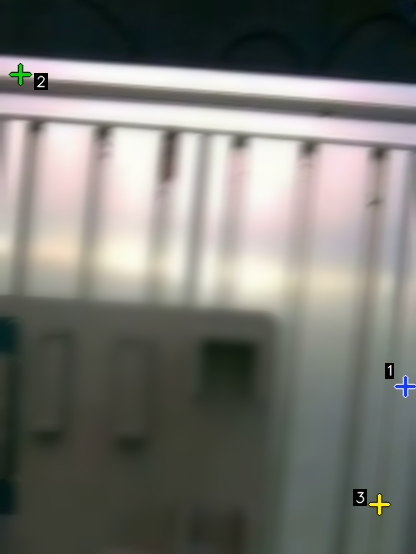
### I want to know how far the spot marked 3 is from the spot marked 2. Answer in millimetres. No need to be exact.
~323 millimetres

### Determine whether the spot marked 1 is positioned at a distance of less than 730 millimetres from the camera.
Yes

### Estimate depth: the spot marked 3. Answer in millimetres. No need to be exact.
~371 millimetres

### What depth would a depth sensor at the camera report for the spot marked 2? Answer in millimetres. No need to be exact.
~399 millimetres

